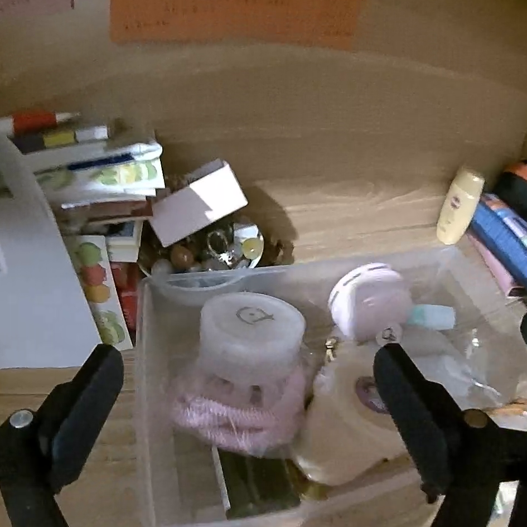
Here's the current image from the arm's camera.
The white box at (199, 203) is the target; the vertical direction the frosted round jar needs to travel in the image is up.
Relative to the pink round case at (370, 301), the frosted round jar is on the left in the image.
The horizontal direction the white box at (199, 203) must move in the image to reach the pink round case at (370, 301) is right.
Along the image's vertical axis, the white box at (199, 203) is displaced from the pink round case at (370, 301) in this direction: up.
